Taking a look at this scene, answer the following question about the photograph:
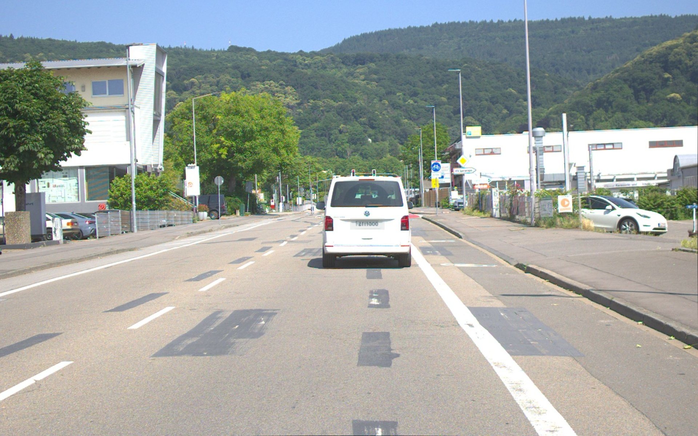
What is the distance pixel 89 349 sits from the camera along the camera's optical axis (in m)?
13.0

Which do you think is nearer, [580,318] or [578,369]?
[578,369]

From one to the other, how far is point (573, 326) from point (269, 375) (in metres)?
5.22

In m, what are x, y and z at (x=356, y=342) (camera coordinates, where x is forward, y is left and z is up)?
(13.30, -0.10, -1.37)

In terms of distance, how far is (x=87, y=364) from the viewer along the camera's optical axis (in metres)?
11.7

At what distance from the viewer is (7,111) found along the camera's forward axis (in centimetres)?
4395

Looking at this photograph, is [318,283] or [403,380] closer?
[403,380]

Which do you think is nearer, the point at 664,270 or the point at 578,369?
the point at 578,369

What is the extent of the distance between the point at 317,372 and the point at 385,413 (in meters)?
2.13

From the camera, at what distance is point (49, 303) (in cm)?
2014

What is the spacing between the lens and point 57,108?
44.8 metres

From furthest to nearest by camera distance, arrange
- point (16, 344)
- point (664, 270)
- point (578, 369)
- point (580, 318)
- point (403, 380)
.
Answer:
point (664, 270), point (580, 318), point (16, 344), point (578, 369), point (403, 380)

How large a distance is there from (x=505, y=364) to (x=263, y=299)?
8.23m

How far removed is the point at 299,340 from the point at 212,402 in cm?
425

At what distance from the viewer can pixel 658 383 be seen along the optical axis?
33.6 ft

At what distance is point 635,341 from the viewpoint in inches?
512

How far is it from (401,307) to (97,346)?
16.9ft

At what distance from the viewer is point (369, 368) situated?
11.0 m

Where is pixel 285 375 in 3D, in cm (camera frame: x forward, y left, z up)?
(1065, 52, -137)

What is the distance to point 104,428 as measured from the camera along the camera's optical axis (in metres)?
8.27

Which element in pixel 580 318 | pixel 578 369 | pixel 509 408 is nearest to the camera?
pixel 509 408

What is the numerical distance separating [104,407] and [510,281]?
1411cm

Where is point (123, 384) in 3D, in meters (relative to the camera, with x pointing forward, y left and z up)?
(10.30, 1.84, -1.40)
